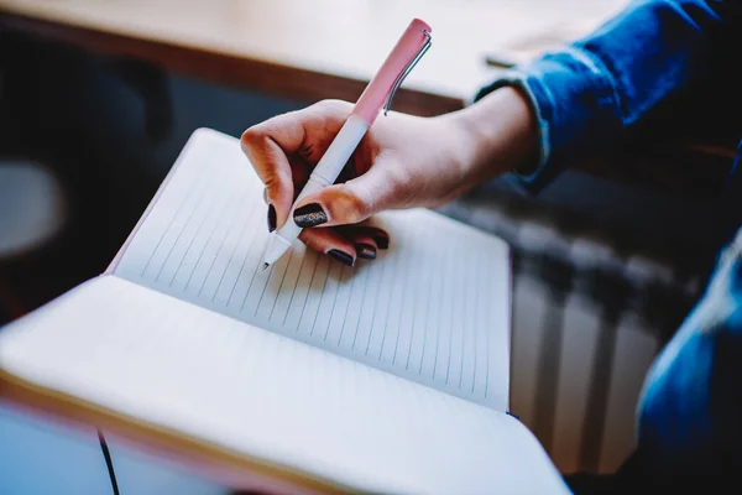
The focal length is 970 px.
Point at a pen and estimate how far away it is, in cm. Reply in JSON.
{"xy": [355, 128], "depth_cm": 48.2}
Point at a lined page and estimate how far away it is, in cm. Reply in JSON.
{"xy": [323, 295], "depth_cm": 47.2}
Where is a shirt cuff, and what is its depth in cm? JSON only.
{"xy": [564, 107], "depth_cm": 54.5}
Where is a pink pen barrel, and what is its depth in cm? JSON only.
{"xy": [391, 71], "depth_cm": 47.5}
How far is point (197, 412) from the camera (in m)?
0.360
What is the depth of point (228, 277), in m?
0.461
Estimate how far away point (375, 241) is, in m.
0.516
